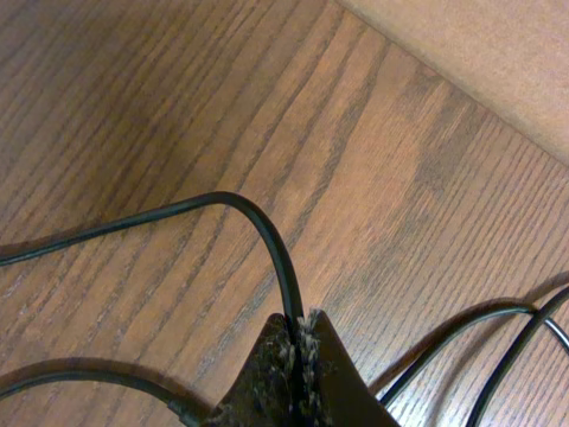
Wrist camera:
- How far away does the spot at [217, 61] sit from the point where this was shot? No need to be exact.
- Around 17 centimetres
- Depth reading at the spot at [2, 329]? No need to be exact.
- Around 16 centimetres
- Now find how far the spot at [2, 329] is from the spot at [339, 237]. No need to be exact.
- Around 15 centimetres
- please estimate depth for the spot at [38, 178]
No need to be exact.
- Around 16 centimetres
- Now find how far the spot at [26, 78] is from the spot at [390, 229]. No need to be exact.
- Around 17 centimetres
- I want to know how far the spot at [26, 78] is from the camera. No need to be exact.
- Around 16 centimetres
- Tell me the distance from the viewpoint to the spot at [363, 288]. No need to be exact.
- Around 17 centimetres
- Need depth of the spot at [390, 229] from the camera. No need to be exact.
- Around 18 centimetres
